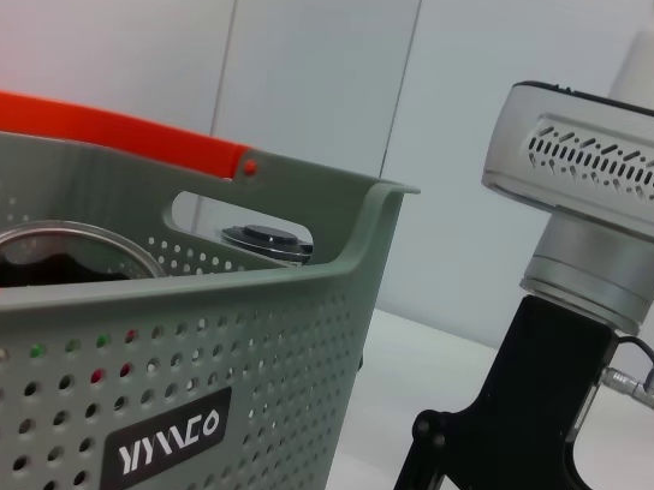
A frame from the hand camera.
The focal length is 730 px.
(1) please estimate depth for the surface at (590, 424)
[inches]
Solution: 27.3 inches
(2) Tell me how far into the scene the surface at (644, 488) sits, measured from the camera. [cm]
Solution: 56.7 centimetres
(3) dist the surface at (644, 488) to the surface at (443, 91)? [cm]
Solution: 56.6 centimetres
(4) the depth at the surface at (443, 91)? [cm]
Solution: 96.6 centimetres
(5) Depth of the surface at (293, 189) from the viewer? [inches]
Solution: 17.0 inches
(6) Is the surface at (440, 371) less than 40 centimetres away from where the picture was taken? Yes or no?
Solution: no
